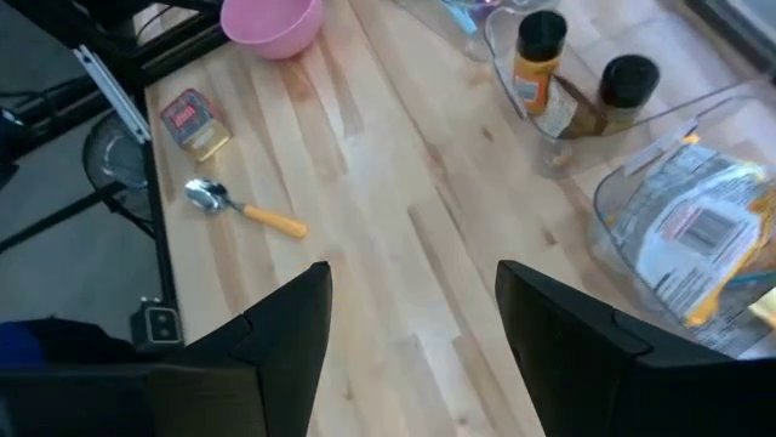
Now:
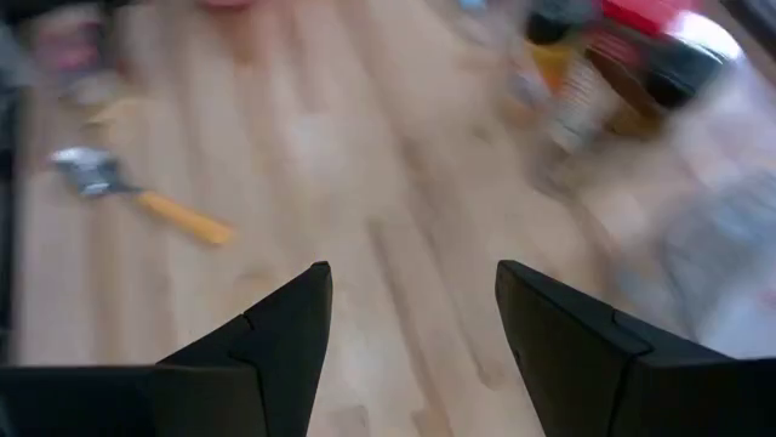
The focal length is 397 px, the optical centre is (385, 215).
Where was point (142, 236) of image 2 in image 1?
[249, 237]
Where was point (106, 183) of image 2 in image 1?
[217, 203]
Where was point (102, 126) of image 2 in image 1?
[210, 161]
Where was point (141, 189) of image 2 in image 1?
[241, 204]
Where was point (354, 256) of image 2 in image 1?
[400, 236]
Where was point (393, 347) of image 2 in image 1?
[434, 297]
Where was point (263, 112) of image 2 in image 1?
[321, 136]
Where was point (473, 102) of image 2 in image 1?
[479, 109]
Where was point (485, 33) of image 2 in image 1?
[485, 50]
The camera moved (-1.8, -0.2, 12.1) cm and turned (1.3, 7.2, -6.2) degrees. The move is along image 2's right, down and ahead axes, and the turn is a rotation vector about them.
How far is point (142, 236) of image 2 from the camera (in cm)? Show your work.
In image 1: (249, 237)
Lens distortion: small
Corrected for the turn = (249, 237) rotated by (-1.3, -7.2, 6.2) degrees = (188, 229)
Shift in x = 188 - 142 = 46 px
Pixels from centre = 188 - 385 = -197 px
Depth = (focal length · move right - pixels from centre · move ahead) / shift = (397 · (-1.8) - (-197) · 12.1) / 46 = (-714.6 - (-2383.7)) / 46 = 1669.1 / 46 = 36.3 cm
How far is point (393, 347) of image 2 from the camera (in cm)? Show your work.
In image 1: (434, 297)
Lens distortion: small
Corrected for the turn = (434, 297) rotated by (-1.3, -7.2, 6.2) degrees = (374, 308)
Shift in y = 308 - 347 = -39 px
Pixels from centre = 308 - 215 = 93 px
Depth = (focal length · move down - pixels from centre · move ahead) / shift = (397 · (-0.2) - 93 · 12.1) / (-39) = (-79.4 - 1125.3) / (-39) = -1204.7 / (-39) = 30.9 cm
